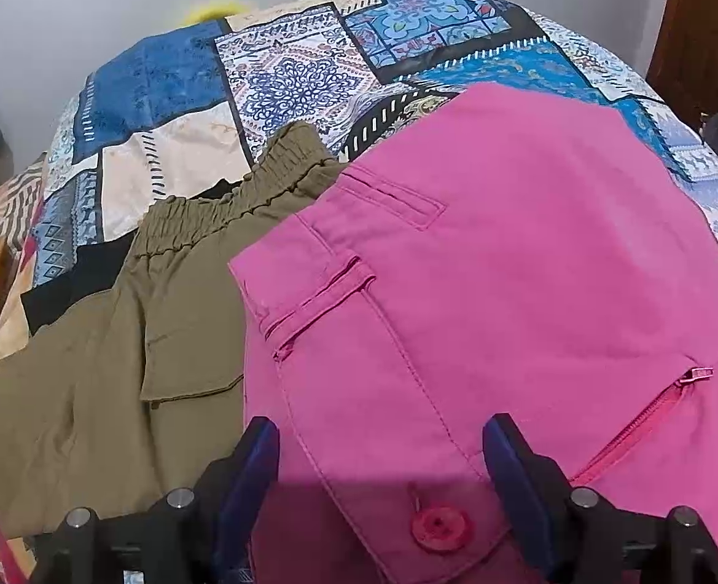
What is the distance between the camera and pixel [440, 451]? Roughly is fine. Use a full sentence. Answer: The estimated depth of pixel [440, 451] from the camera is 10 cm.
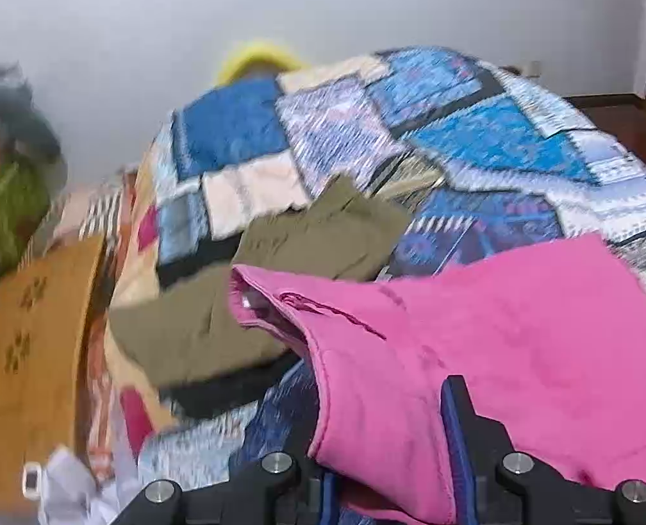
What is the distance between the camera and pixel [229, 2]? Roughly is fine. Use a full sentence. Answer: The estimated depth of pixel [229, 2] from the camera is 118 cm.
